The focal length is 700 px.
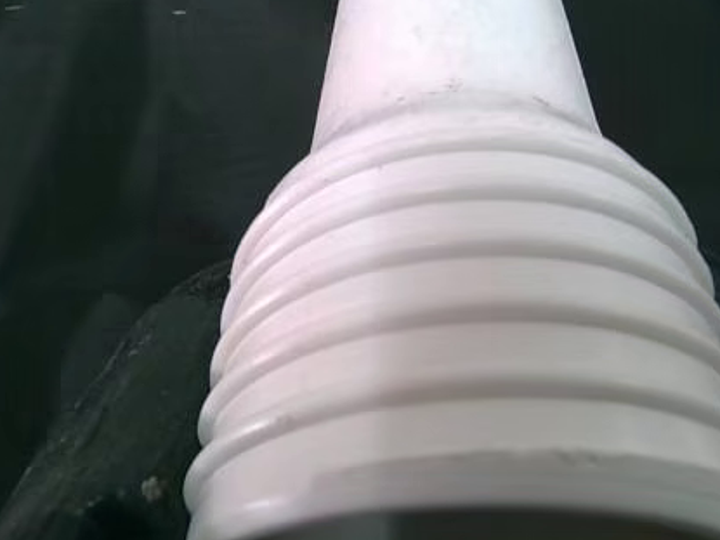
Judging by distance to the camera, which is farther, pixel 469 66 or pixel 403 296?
pixel 469 66

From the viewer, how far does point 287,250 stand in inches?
2.44

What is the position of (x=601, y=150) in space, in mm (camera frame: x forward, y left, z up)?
(62, -22, 11)

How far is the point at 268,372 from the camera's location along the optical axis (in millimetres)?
57

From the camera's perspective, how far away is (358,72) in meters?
0.084

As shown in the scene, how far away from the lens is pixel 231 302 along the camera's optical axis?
67 millimetres

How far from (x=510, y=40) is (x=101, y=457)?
61 millimetres

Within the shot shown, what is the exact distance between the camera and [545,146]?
0.060 meters

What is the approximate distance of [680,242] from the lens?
62 millimetres

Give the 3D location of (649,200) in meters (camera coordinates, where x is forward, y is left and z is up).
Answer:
(0.064, -0.027, 0.006)

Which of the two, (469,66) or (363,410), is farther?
(469,66)

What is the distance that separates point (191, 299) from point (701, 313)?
49mm

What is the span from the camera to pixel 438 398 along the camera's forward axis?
52 mm

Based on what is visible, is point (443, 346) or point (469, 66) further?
point (469, 66)

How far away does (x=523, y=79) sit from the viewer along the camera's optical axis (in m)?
0.075

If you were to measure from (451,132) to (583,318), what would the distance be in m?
0.019

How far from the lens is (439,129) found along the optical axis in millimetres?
61

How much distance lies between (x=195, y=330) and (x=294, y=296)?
0.018 m

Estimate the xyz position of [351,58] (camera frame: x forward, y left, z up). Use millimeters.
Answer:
(88, 1, 27)

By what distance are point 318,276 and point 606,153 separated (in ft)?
0.092

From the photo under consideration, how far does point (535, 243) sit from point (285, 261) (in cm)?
2.1
